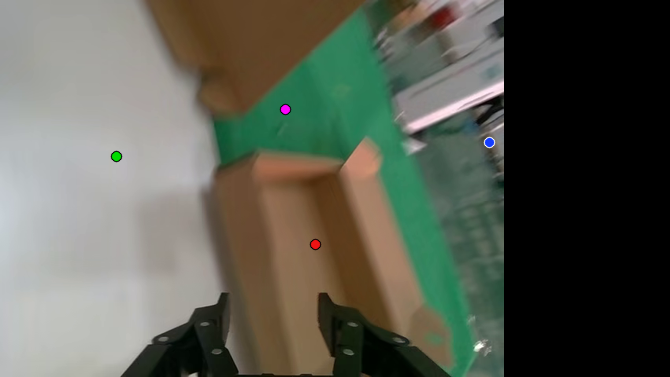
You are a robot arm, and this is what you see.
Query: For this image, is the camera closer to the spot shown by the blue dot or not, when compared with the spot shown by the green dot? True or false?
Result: false
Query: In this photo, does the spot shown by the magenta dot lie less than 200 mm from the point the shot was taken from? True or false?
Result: false
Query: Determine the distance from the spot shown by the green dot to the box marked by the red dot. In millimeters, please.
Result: 248
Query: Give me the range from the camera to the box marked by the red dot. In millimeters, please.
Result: 385
